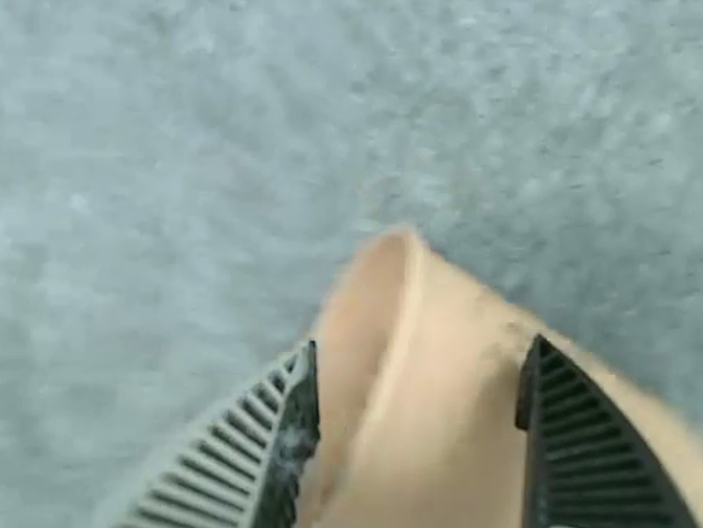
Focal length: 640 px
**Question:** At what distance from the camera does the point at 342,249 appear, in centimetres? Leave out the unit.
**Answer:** 16.7

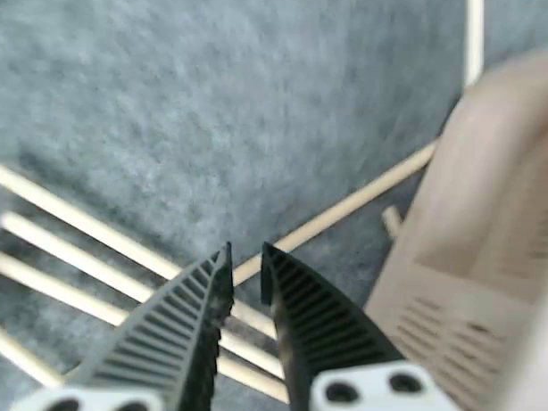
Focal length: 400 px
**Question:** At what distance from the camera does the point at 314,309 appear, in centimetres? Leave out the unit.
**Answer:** 9.8

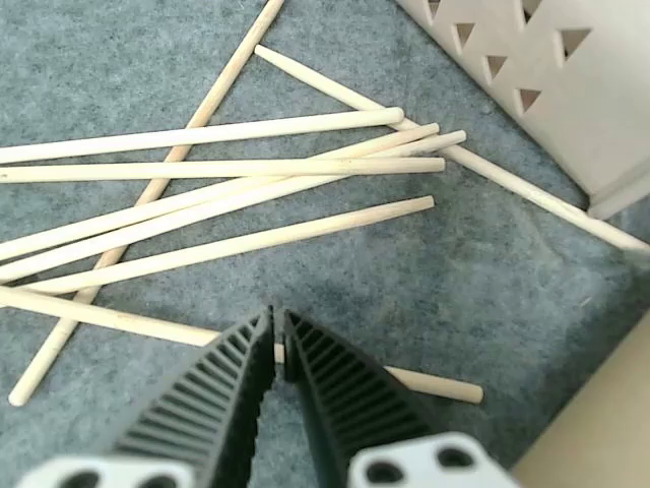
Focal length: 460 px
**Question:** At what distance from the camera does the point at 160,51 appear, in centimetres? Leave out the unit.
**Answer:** 18.0

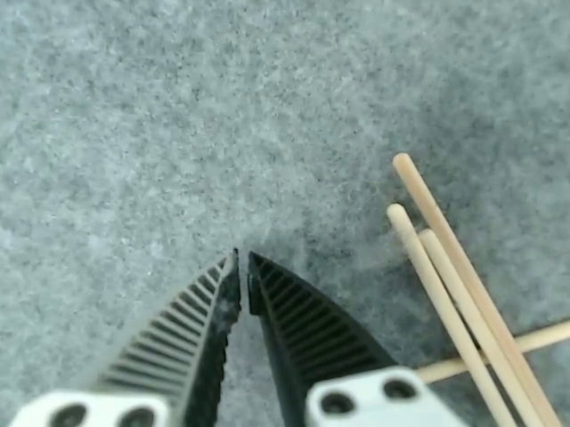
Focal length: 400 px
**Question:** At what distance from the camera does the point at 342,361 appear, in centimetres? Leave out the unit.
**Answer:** 8.5

